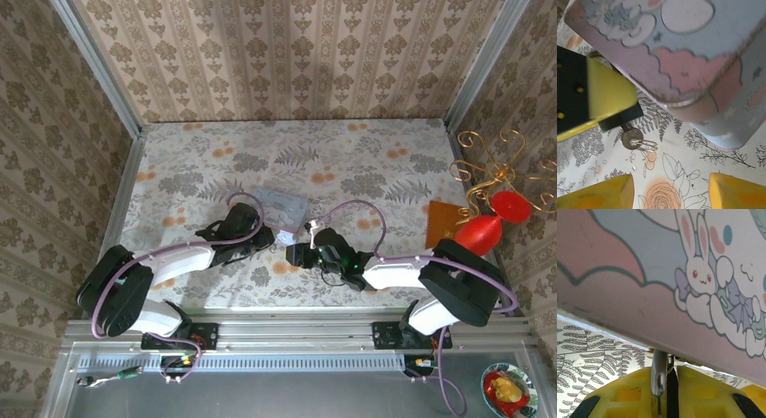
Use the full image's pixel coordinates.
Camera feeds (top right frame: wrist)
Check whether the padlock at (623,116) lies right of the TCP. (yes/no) No.
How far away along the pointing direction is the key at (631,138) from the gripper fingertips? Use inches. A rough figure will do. 4 in.
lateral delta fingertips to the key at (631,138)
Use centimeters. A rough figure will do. Left by 4 cm.
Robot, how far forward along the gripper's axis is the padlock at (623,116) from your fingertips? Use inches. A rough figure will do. 2 in.
